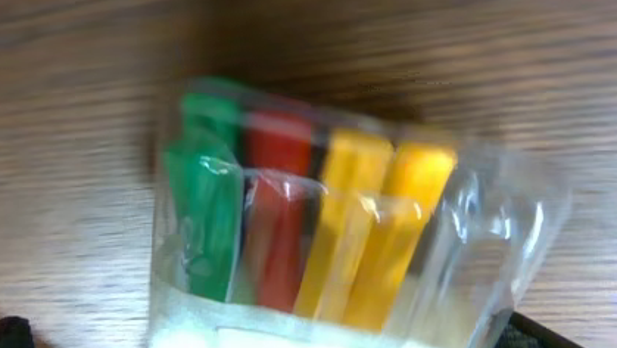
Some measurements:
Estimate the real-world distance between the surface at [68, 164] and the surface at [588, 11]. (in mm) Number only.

112

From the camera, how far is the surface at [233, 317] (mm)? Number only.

87

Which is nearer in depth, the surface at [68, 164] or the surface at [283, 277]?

surface at [283, 277]

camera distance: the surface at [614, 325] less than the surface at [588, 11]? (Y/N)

N

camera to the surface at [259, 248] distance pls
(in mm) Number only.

85

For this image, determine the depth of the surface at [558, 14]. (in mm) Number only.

88

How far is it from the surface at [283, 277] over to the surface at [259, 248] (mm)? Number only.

7

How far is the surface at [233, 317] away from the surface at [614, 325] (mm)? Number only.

88

